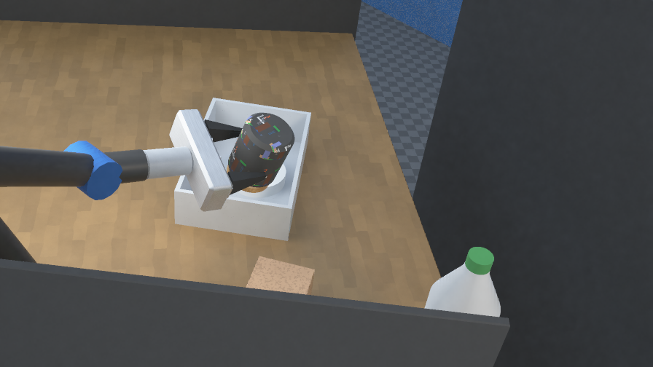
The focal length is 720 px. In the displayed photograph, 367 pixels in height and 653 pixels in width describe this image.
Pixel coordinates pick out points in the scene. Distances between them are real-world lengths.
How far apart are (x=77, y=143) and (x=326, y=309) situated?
55.3 cm

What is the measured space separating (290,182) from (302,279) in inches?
13.81

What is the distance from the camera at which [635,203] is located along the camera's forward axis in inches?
46.10

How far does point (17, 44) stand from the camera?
165.5 cm

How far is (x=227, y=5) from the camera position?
1796 mm

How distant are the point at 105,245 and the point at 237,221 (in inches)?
8.78

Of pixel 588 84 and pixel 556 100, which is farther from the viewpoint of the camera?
pixel 556 100

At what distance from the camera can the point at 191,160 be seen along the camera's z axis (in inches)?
39.35

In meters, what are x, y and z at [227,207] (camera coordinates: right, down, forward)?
(-0.169, 0.042, 1.223)

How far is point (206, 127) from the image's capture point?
3.408ft

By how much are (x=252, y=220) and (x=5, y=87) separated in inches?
26.48

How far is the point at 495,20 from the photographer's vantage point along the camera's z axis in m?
1.71

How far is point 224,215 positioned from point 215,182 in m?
0.27

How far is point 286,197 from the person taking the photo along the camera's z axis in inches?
52.88

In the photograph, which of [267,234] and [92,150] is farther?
[267,234]

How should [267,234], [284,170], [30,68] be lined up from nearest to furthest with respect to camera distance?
[267,234] → [284,170] → [30,68]

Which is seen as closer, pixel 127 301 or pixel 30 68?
pixel 127 301

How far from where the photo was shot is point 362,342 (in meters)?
0.54

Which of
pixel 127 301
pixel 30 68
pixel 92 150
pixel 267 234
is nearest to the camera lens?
pixel 127 301

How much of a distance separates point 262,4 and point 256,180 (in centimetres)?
88.6

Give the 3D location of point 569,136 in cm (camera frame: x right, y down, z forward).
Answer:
(46.4, -9.0, 137.4)

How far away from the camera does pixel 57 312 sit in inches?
20.86

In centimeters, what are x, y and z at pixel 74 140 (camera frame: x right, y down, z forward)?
(-49.2, -8.3, 140.5)
